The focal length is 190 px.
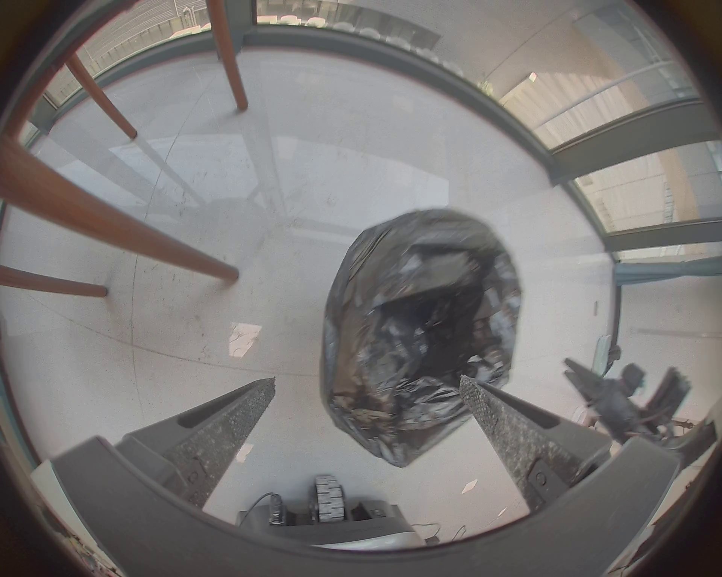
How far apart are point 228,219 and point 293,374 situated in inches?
13.57

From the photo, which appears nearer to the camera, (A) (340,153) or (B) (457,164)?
(A) (340,153)

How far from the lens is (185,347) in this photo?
0.311 metres

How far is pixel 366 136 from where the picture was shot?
1.394 feet

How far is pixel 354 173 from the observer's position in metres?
0.415

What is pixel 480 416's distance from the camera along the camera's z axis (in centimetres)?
7.1

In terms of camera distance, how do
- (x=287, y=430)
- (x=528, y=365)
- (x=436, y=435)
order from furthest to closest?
(x=528, y=365) → (x=287, y=430) → (x=436, y=435)

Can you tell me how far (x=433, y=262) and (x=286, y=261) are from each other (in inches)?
11.61

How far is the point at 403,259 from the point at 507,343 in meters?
0.183

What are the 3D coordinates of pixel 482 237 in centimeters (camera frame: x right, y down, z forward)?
(13.4, -5.6, 18.9)

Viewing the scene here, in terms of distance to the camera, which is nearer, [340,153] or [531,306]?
[340,153]

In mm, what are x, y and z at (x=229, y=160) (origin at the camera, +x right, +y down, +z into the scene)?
(-283, -281, 335)

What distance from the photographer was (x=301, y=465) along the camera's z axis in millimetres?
358

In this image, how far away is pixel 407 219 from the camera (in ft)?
0.593

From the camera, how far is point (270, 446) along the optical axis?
0.345 meters

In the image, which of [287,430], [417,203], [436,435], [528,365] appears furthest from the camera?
[528,365]

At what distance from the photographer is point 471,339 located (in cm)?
23.1

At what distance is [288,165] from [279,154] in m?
0.036

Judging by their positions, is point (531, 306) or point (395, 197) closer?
point (395, 197)

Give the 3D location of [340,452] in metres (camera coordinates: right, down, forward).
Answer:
(-0.045, 0.390, 0.386)

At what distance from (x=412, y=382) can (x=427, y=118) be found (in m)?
0.728

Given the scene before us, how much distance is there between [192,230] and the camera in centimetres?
31.8

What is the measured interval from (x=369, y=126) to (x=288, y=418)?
0.735m
